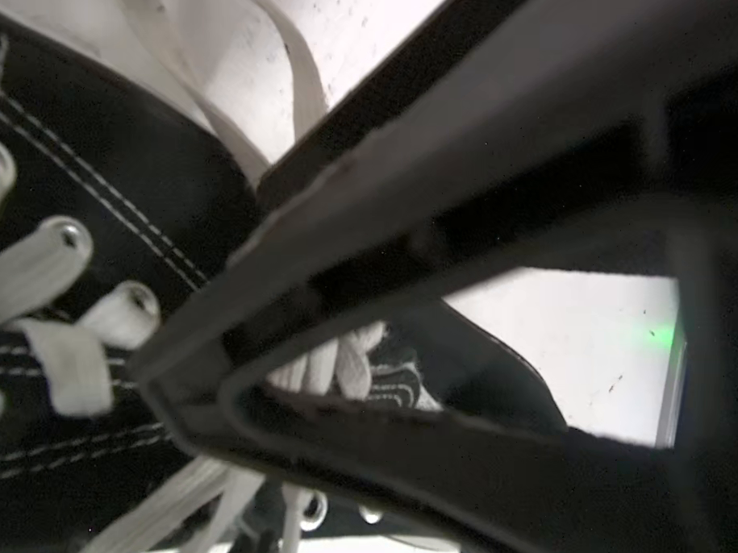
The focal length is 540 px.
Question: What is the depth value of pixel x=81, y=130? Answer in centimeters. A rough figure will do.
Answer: 9 centimeters

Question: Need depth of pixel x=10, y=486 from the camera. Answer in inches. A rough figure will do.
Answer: 3 inches

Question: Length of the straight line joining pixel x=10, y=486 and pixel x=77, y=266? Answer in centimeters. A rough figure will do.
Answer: 3 centimeters

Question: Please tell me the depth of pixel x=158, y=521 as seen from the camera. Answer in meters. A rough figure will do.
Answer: 0.09 meters

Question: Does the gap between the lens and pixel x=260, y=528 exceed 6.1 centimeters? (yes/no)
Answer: yes

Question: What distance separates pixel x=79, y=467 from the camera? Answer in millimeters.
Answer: 93 millimeters

